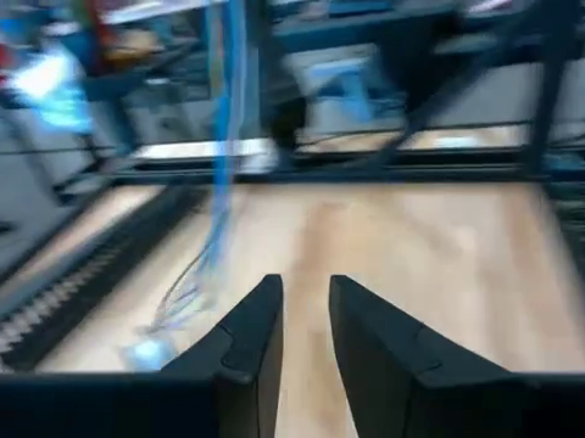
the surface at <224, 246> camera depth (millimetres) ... 562
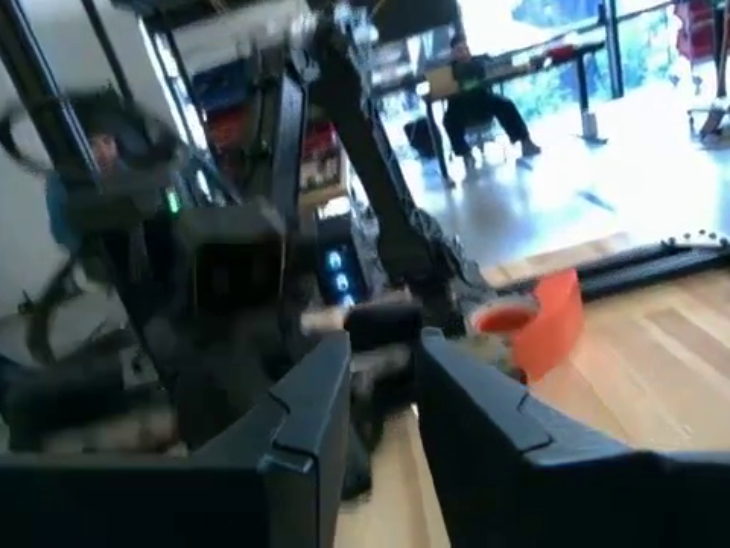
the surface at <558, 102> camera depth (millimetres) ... 3238
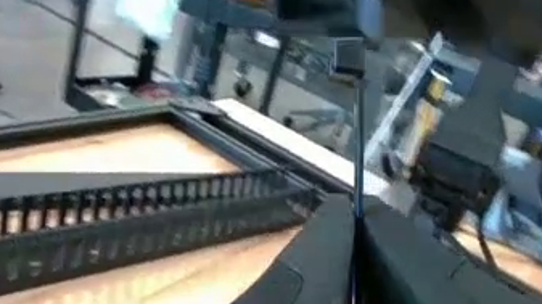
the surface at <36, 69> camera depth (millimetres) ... 2953
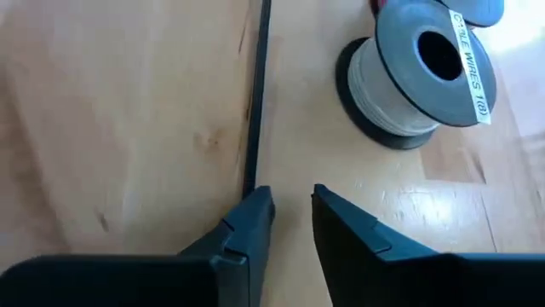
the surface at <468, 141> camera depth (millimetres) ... 147
